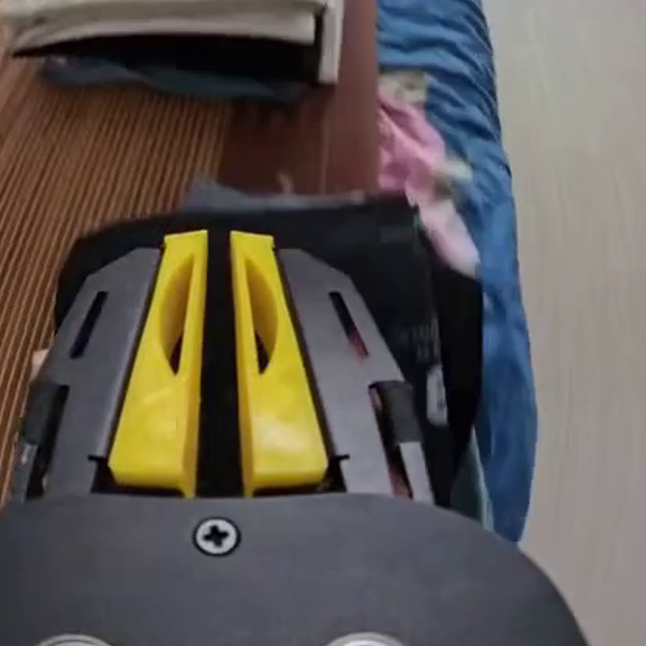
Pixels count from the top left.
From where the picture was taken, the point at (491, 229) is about 34 centimetres away.
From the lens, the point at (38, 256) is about 29 centimetres away.
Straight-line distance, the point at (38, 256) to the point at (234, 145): 18 centimetres.
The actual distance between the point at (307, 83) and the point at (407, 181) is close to 12 centimetres.
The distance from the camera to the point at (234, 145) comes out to 32 centimetres.
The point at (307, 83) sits 33 centimetres from the camera.
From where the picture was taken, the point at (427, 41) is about 36 centimetres away.
